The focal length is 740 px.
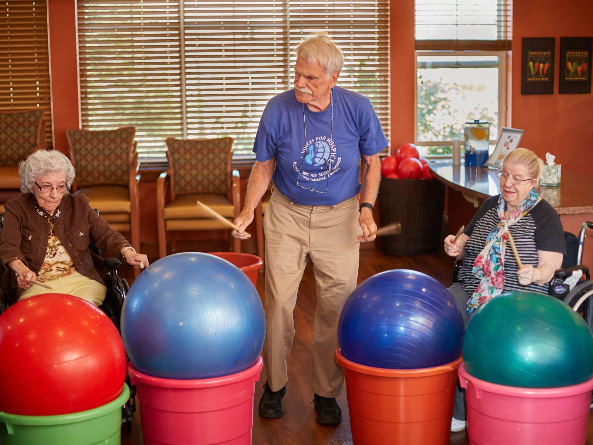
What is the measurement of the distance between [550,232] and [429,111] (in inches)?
164

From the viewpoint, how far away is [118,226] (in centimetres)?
582

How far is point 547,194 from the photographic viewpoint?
4.26m

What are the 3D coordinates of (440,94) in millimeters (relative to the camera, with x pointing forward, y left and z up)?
(6822, -1317, 1174)

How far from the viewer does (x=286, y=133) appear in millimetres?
2900

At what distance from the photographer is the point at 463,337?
2.54 metres

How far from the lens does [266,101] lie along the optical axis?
6.71m

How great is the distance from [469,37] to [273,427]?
4.79 meters

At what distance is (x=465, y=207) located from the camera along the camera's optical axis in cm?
611

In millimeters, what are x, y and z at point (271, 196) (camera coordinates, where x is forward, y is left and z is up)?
(3044, 102, 105)

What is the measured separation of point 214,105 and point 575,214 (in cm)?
356

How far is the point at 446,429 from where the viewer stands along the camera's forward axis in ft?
8.50

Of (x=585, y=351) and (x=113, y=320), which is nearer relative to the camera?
(x=585, y=351)

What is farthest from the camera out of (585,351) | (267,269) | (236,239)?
(236,239)

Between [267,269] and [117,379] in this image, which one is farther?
[267,269]

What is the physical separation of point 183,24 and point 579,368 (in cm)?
503

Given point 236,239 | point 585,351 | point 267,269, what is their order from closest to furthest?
point 585,351 → point 267,269 → point 236,239

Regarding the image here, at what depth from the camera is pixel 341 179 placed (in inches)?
116

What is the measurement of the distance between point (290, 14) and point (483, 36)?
177 centimetres

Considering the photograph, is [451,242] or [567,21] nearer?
[451,242]

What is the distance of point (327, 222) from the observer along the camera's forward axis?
2.96 meters

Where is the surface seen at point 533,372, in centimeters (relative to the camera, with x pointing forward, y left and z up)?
(223, -71, -45)

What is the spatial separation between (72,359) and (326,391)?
123 cm
